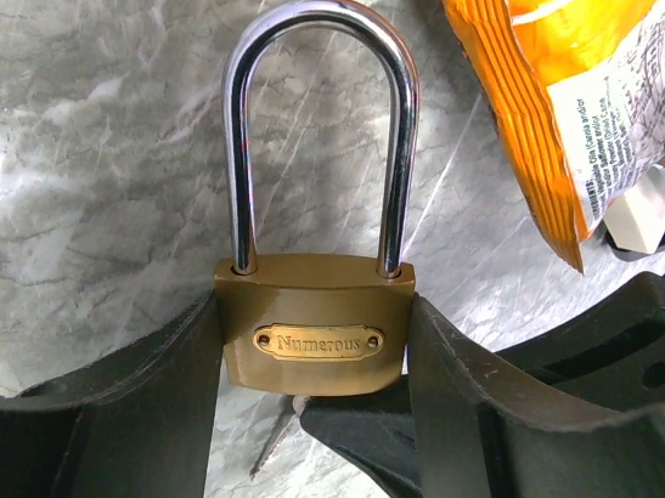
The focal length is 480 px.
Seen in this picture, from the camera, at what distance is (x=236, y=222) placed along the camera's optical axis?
12.5 centimetres

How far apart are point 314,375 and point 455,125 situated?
0.386ft

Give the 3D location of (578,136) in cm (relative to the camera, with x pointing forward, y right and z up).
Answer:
(14.0, 7.3, 3.4)

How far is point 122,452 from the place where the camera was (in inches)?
2.89

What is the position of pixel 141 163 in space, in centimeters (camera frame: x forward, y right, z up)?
(12.4, -5.0, 2.2)

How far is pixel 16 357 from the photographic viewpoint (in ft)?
0.398

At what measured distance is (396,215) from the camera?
0.126 m

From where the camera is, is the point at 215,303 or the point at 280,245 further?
the point at 280,245

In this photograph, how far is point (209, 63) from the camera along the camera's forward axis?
0.126 metres

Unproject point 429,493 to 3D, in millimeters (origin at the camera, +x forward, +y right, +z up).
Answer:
(107, 22, -55)

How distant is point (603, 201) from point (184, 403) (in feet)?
0.476

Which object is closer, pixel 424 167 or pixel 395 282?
pixel 395 282

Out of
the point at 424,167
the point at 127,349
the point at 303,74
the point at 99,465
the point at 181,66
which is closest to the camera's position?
the point at 99,465

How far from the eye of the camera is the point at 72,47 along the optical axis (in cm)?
10.6

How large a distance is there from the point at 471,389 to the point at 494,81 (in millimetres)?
95

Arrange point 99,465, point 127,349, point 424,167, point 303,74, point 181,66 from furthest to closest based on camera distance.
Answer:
point 424,167
point 303,74
point 181,66
point 127,349
point 99,465

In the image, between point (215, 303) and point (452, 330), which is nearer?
point (452, 330)

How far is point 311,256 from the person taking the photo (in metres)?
0.144

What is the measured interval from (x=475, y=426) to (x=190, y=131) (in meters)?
0.102

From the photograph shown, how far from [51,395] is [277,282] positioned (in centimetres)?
6.8

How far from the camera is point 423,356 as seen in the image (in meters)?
0.113

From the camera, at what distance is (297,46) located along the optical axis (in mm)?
139
